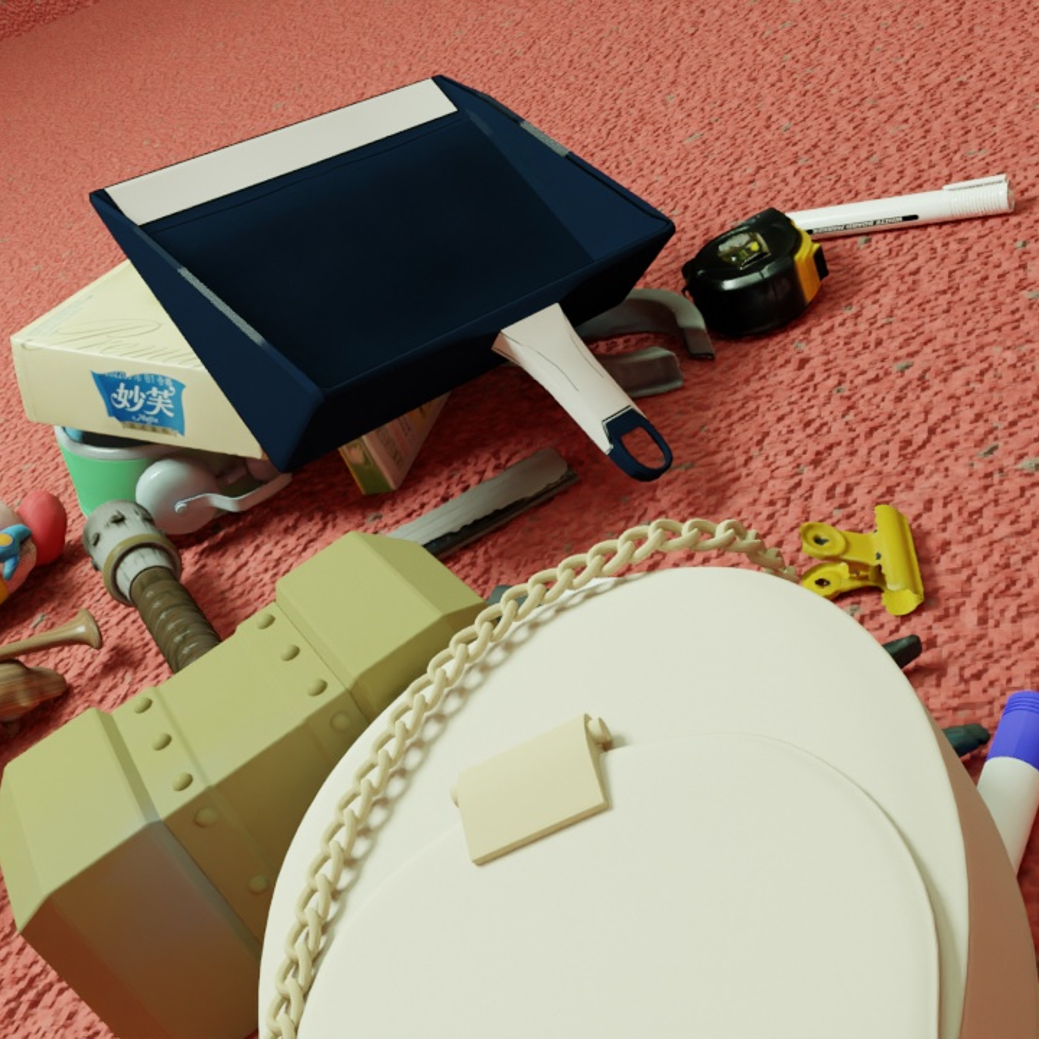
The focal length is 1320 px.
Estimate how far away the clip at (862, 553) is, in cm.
52.5
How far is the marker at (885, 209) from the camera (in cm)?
72.6
